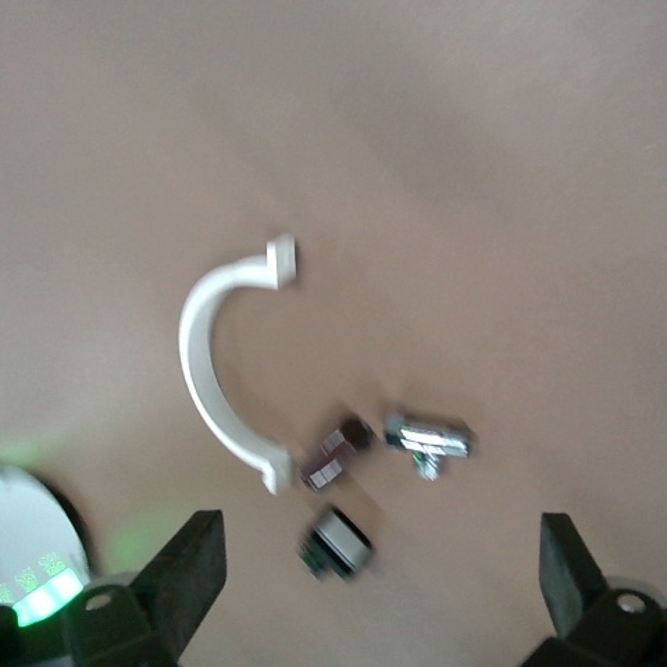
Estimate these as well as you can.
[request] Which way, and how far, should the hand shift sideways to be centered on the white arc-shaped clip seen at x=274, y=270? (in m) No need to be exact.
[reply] Left 0.09 meters.
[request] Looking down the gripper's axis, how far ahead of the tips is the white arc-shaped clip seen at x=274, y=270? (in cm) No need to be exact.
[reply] 21 centimeters.
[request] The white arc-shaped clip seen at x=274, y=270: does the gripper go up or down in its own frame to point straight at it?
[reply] Up.
